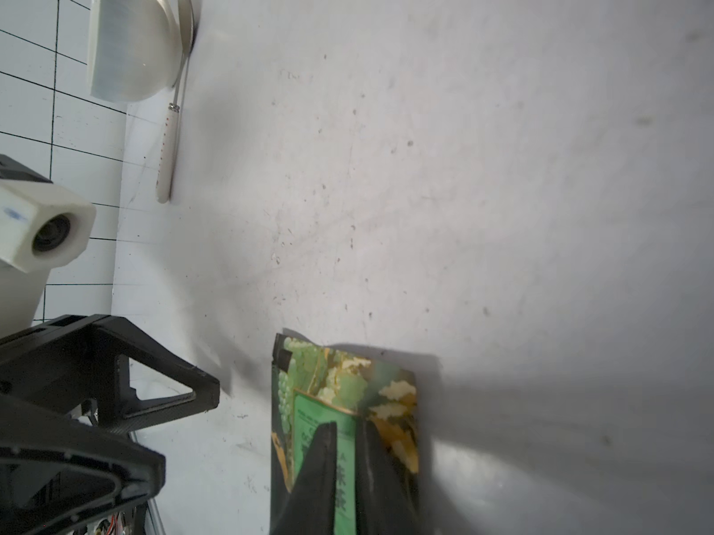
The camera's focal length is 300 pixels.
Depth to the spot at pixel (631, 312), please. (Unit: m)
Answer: I'd say 0.059 meters.
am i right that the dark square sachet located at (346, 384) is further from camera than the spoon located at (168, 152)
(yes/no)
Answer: No.
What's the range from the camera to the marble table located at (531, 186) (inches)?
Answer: I'd say 2.8 inches.
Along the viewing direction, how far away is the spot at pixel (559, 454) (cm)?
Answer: Around 6.6 centimeters.
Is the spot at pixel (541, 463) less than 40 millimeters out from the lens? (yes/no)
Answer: No.
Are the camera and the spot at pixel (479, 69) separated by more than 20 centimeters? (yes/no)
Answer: No.
